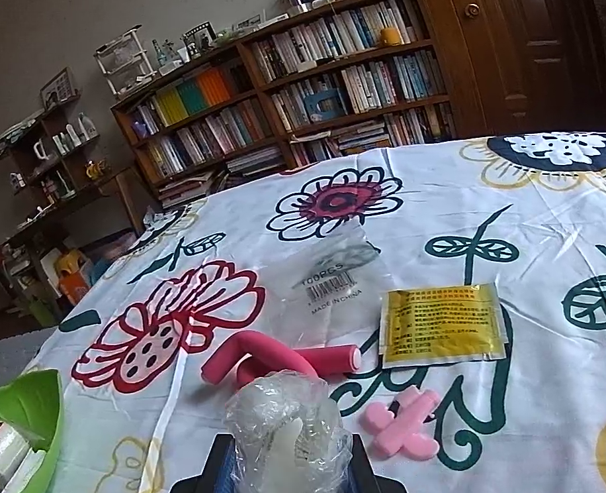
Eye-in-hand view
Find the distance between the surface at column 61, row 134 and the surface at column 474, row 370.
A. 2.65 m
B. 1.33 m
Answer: A
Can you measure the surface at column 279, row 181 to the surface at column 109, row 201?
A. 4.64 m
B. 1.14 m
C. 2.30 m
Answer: C
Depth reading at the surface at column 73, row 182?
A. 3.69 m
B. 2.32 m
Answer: B
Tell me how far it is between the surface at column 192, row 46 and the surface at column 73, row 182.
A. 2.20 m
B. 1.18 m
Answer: B
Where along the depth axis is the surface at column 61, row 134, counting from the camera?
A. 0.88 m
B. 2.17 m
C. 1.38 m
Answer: B
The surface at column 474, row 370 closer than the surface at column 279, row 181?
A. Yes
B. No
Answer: A
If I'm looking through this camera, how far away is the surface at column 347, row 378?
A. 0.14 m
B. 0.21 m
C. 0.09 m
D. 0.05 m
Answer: B
